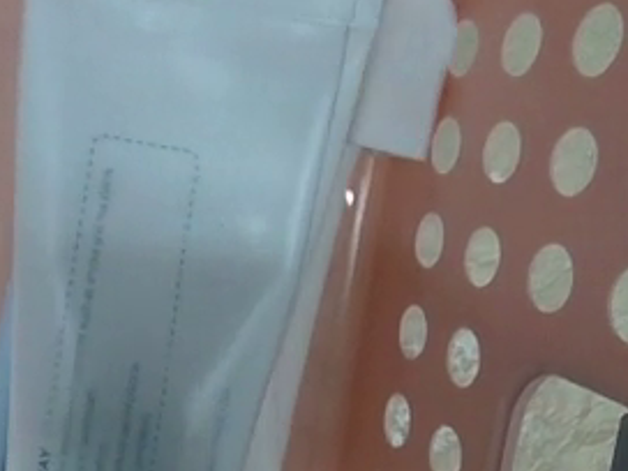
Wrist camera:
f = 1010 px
Tell me how far into the scene the surface at <144, 139> sits, measured from the camera. about 0.135 m
Which would the camera see as farther away: the surface at <123, 178> or the surface at <400, 419>? the surface at <400, 419>
What is the depth value of the surface at <86, 275>? about 0.135 m
What's the distance from my viewpoint to the surface at <257, 206>? about 0.140 m
Compute the depth of the surface at <372, 1> in camera coordinates. about 0.146 m
How far is the surface at <144, 139> located from the surface at <400, 419>? about 0.064 m
